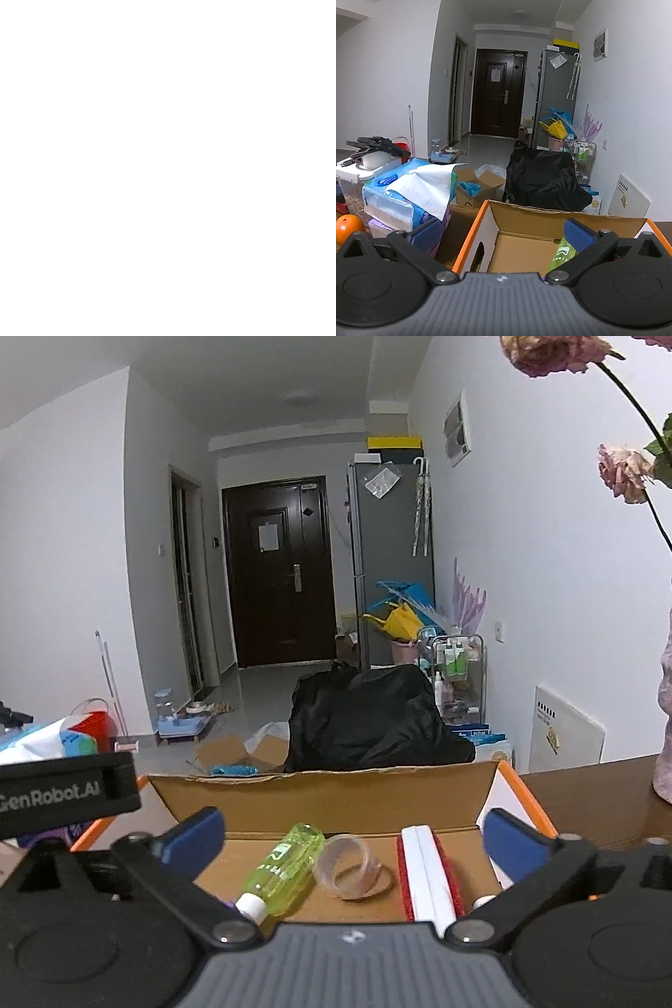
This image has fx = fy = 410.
> Tell me the distance from the camera to the open cardboard box @ x=326, y=791.
A. 0.07 m
B. 0.20 m
C. 0.34 m
D. 0.12 m
C
> How far does the green bottle @ x=285, y=867 lie from the point of view of this shot?
A. 0.28 m
B. 0.57 m
A
> The surface at x=489, y=415 or the surface at x=190, y=667, farther from camera?
A. the surface at x=190, y=667
B. the surface at x=489, y=415
A
> Give me the depth of the surface at x=97, y=654.
A. 1.35 m
B. 0.76 m
C. 4.32 m
D. 2.42 m
D
> The surface at x=199, y=508 or the surface at x=535, y=585, which one's closer?
A. the surface at x=535, y=585
B. the surface at x=199, y=508
A
> From where the camera is, is the surface at x=299, y=706 the more distant one compared to the surface at x=54, y=605?
A. No
B. Yes
A
> The surface at x=54, y=605 and the surface at x=97, y=654: distance?
A. 0.51 m
B. 0.35 m
A
